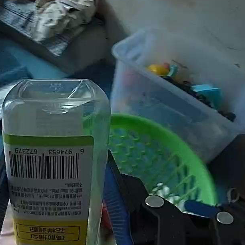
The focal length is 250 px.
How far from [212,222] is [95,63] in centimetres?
99.5

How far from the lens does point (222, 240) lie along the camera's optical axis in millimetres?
71

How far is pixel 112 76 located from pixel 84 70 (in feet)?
0.391

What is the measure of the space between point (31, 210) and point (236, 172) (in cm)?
88.9

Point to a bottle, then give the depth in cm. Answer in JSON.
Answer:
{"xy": [55, 182], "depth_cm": 9.5}

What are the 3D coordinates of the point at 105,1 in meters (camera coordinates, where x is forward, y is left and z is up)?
(0.941, 0.051, 0.503)

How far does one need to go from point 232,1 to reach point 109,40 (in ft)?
1.833

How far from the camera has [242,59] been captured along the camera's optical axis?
780 mm

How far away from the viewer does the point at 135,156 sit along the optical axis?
450mm

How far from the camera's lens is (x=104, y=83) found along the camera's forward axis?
0.963 m

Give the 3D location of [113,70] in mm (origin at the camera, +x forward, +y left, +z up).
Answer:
(1047, 35, 224)

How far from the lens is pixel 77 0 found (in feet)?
2.937

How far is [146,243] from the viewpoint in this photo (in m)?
0.075

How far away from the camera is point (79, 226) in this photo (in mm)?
104

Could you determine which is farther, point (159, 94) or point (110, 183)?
point (159, 94)

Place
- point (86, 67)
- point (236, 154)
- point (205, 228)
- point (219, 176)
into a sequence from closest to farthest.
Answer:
point (205, 228), point (219, 176), point (236, 154), point (86, 67)

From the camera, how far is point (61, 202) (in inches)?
3.84

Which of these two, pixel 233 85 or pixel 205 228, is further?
pixel 233 85
